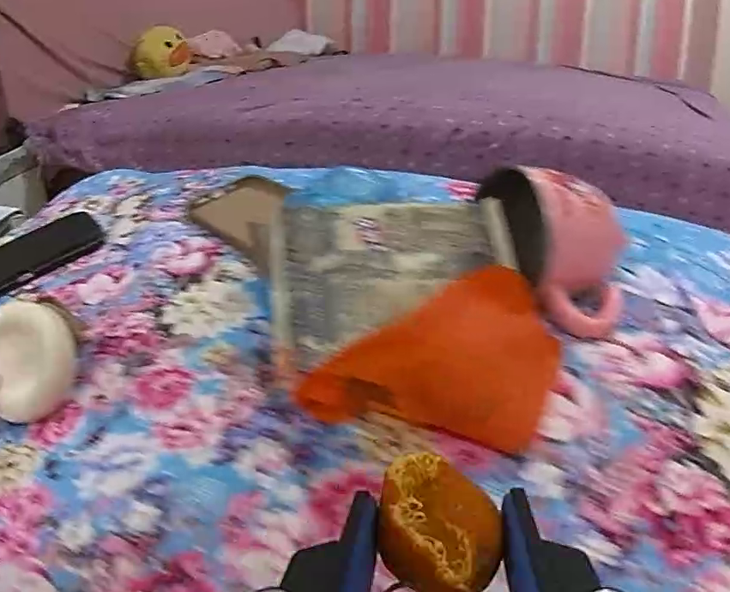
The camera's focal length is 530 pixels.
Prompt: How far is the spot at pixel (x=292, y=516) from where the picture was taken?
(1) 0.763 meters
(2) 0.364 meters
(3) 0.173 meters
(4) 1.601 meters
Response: (3) 0.173 meters

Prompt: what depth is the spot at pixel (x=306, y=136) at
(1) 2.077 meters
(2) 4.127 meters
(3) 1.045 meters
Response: (3) 1.045 meters

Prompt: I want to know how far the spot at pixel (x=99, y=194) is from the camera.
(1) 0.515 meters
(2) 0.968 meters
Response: (1) 0.515 meters

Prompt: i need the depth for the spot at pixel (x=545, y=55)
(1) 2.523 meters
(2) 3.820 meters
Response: (1) 2.523 meters

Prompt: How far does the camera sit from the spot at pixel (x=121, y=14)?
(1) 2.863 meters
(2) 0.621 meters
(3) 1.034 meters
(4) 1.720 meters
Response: (4) 1.720 meters

